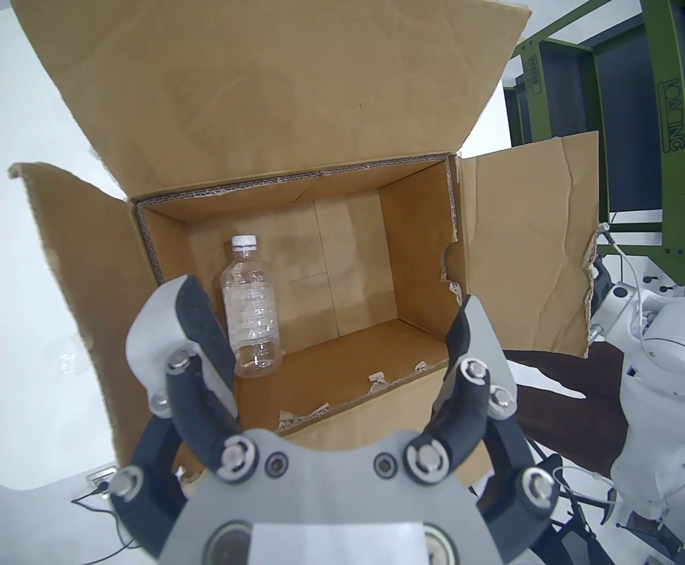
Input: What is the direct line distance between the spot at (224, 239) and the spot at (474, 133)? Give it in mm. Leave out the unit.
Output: 482
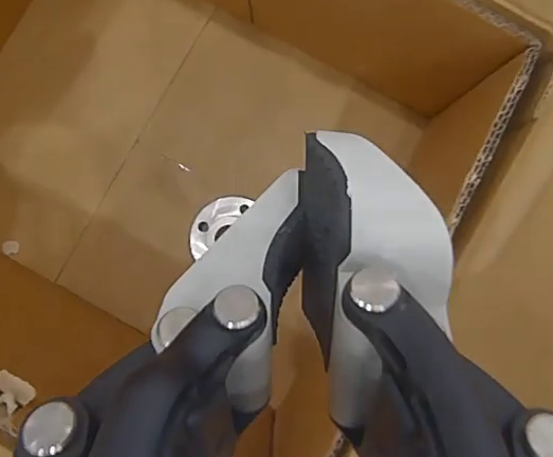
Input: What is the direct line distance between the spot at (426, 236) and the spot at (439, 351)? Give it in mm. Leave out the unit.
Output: 27
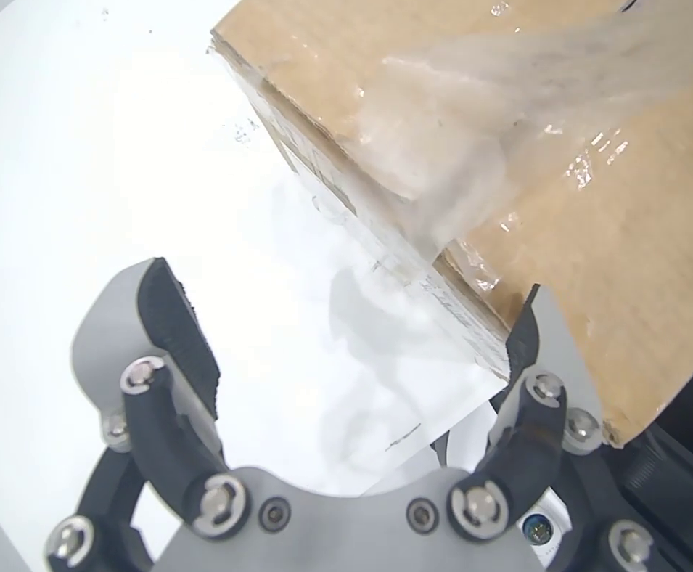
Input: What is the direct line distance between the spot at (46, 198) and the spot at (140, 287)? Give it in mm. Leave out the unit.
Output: 325
